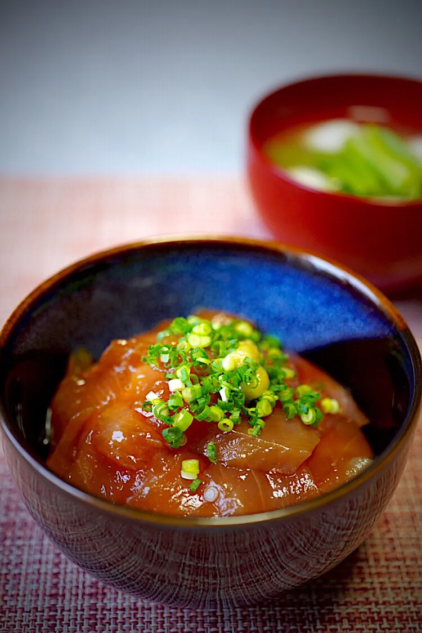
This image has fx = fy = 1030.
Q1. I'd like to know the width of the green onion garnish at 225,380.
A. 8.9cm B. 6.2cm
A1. B.

